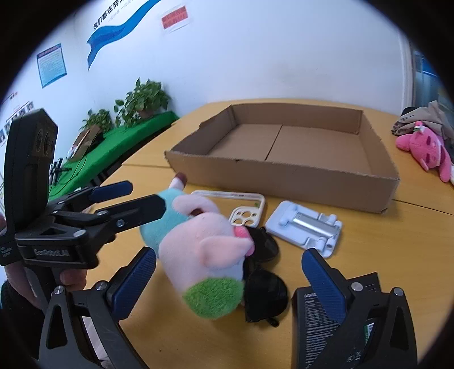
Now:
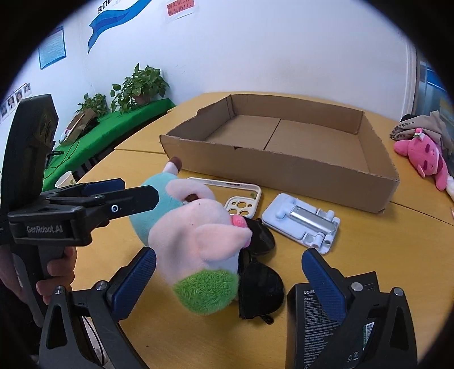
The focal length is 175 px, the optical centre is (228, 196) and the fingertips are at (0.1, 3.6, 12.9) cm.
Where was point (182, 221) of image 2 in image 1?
[188, 234]
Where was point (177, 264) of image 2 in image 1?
[185, 274]
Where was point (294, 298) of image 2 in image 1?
[296, 301]
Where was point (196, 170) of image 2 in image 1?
[201, 182]
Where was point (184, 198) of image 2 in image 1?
[190, 212]
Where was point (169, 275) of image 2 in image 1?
[179, 284]
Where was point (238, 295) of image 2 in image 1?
[243, 300]
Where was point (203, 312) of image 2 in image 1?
[210, 317]
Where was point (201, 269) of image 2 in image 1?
[207, 277]
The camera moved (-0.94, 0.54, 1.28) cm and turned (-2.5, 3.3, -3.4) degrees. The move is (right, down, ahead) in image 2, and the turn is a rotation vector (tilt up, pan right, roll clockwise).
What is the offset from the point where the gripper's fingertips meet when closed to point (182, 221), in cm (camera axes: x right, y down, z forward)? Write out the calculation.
Match in image 1: (188, 234)
Lens distortion: small
With the camera's turn undone = (188, 234) rotated by (2.5, -3.3, 3.4) degrees = (176, 224)
Parallax in x = 176 - 182 = -6 px, too small to triangulate
Depth ~ 15.2 cm
Right of the camera ~ -4.2 cm
Down from the camera ~ 2.2 cm
From the fingertips = (right, down, depth) - fingertips = (-4.2, 2.2, 15.2) - (0.1, 3.6, 12.9) = (-4.3, -1.4, 2.3) cm
Between the fingers? no
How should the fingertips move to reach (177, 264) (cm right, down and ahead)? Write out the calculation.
Match in image 1: (185, 274)
Lens distortion: small
With the camera's turn undone = (185, 274) rotated by (2.5, -3.3, 3.4) degrees = (171, 263)
Parallax in x = 171 - 177 = -6 px, too small to triangulate
Depth ~ 13.8 cm
Right of the camera ~ -4.4 cm
Down from the camera ~ 5.9 cm
From the fingertips = (right, down, depth) - fingertips = (-4.4, 5.9, 13.8) - (0.1, 3.6, 12.9) = (-4.5, 2.3, 0.9) cm
Between the fingers? no
